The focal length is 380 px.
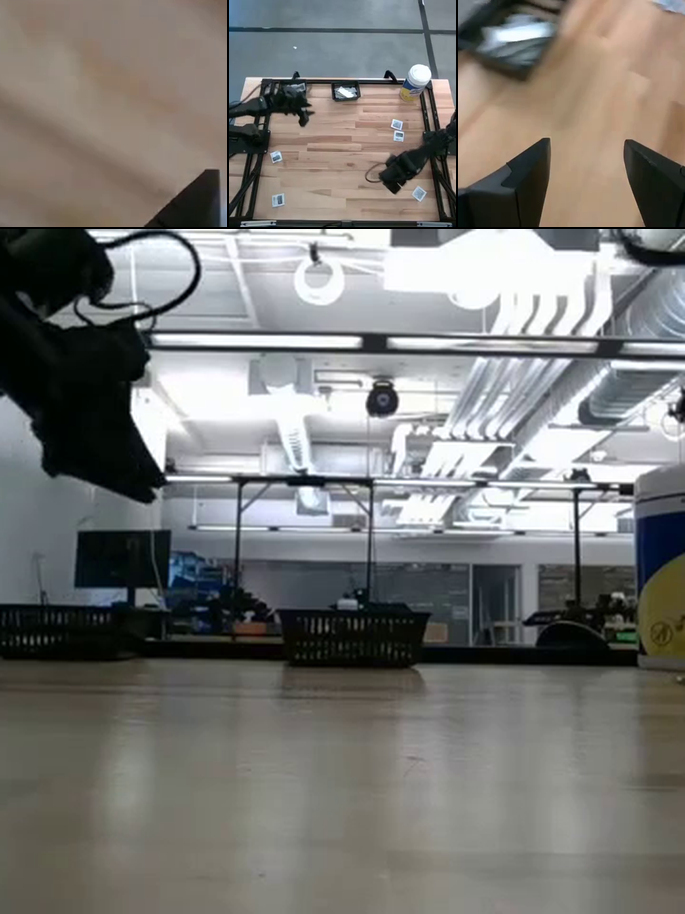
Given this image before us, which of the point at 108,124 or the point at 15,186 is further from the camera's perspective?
the point at 15,186

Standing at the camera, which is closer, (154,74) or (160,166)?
(154,74)

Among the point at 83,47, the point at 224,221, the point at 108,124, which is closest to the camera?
the point at 83,47

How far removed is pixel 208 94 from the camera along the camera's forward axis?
17.1 cm

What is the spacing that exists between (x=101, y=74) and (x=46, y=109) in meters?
0.035

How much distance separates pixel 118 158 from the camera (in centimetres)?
20.5

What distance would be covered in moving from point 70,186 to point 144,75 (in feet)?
0.279

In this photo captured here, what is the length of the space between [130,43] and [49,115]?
0.186 feet

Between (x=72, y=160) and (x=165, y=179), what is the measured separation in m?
0.049

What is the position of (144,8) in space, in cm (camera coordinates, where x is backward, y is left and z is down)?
(-15.5, -1.3, -4.2)

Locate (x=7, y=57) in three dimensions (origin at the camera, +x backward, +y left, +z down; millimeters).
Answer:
(-182, 43, -24)

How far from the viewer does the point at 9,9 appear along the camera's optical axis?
168 mm

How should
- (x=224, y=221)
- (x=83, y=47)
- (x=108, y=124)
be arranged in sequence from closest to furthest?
(x=83, y=47) → (x=108, y=124) → (x=224, y=221)

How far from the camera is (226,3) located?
0.146 m

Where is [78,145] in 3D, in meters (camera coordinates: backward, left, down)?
(-0.205, 0.016, 0.016)

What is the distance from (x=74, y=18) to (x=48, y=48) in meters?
0.019

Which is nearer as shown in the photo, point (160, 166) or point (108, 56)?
point (108, 56)

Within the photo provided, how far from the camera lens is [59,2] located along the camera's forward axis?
0.162 metres

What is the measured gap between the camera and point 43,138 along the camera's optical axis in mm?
206

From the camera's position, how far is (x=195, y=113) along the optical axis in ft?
0.589

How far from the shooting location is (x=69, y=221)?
0.243 m

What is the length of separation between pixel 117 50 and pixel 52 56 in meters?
0.029

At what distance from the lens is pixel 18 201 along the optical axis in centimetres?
23.8
